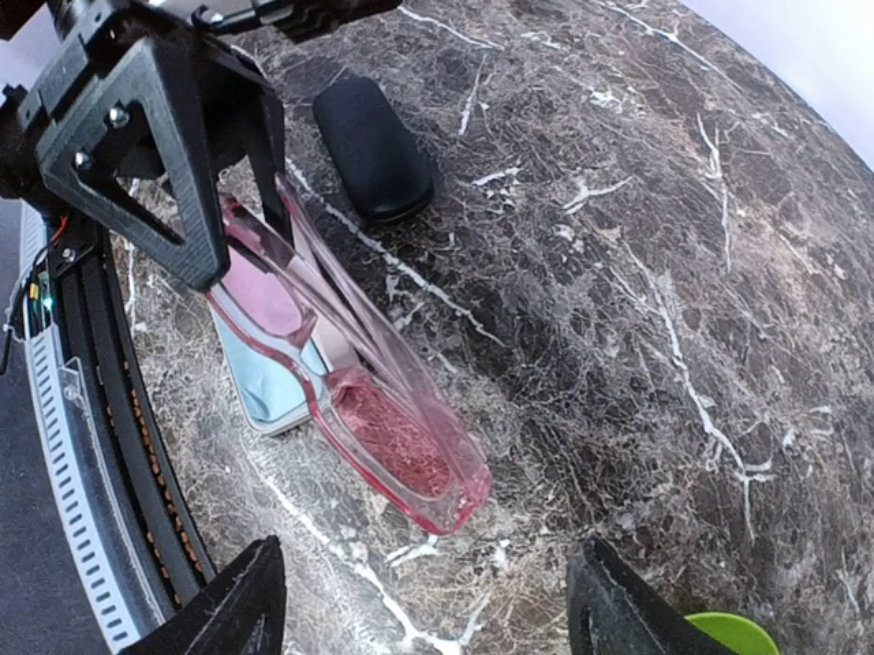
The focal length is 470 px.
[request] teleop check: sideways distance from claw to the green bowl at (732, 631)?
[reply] The lateral shift required before the jaws line up with the green bowl at (732, 631) is 0.189 meters right.
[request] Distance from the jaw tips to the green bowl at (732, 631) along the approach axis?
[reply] Along where the gripper points, the separation between its tips and the green bowl at (732, 631) is 0.041 meters.
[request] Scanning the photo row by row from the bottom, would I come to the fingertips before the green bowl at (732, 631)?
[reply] No.
